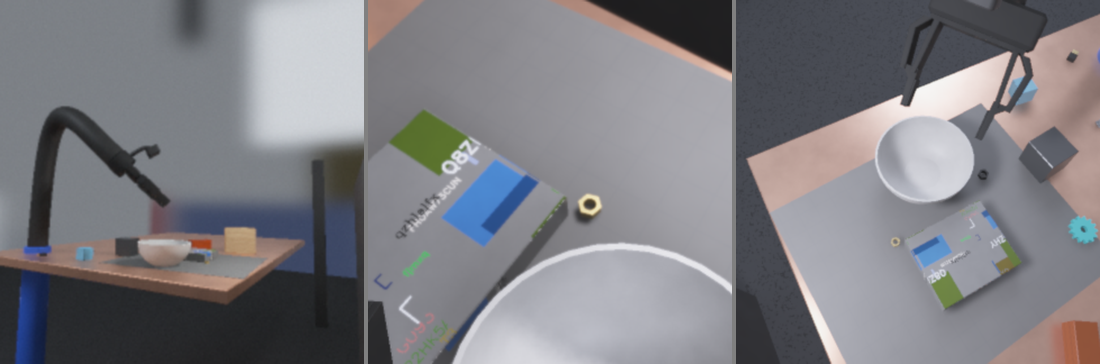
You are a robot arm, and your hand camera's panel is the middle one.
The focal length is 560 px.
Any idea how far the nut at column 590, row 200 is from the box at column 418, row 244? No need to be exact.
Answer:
~4 inches
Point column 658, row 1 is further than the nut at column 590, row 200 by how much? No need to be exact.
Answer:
~16 inches
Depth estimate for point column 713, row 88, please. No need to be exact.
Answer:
~16 inches
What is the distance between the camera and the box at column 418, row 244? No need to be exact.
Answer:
~13 inches
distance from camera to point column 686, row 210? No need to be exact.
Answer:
~14 inches
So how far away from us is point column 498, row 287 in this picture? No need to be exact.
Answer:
~12 inches
